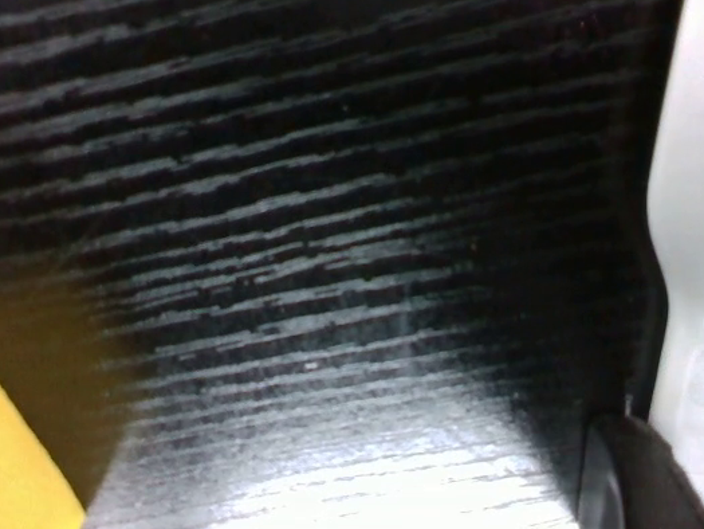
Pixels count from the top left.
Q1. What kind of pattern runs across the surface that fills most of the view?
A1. It has a pattern of rough, roughly parallel streaks like wood grain.

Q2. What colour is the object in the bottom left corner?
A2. Yellow

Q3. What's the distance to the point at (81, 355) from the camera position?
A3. 0.116 m

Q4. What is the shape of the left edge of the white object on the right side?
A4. Its left edge is smoothly curved, bending inward partway down.

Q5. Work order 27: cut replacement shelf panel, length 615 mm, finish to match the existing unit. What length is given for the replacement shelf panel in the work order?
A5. 615 mm

